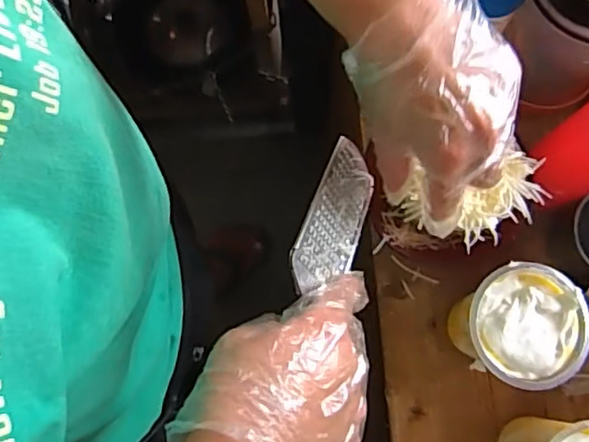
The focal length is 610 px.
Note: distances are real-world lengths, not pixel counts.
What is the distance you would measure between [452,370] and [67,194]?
16.18 inches

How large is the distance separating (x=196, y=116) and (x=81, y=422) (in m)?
1.211

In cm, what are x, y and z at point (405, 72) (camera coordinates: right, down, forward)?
(6.2, -8.3, 33.3)

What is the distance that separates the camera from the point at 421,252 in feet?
1.966

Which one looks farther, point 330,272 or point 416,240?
point 416,240

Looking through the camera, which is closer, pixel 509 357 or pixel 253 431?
pixel 253 431

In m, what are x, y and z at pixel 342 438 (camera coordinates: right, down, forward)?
(0.025, 0.108, 0.310)

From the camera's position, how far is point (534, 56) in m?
0.544

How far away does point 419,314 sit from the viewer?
590 mm

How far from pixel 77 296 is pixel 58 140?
0.084 m

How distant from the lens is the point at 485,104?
34.0cm

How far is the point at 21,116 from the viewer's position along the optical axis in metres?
0.278

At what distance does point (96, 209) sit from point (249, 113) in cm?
116.1

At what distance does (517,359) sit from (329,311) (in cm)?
19.5

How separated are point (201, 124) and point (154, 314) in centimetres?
110.3

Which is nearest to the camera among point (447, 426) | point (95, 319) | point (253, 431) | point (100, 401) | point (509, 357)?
point (253, 431)

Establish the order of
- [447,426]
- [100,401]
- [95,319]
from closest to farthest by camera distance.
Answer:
1. [95,319]
2. [100,401]
3. [447,426]

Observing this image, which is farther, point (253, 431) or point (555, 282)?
point (555, 282)

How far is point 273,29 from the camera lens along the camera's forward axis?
105.9cm

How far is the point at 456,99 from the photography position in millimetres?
335

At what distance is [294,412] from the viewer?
0.284 meters

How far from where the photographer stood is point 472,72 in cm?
33.8

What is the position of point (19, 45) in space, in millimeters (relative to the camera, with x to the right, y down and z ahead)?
(-117, -75, 270)
